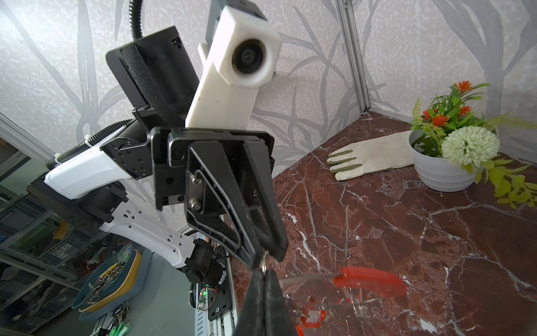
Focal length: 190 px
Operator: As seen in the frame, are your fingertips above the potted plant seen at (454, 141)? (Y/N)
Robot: N.
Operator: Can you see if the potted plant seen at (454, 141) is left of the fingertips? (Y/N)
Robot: N.
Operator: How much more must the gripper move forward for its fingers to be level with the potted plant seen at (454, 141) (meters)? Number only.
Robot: 0.238
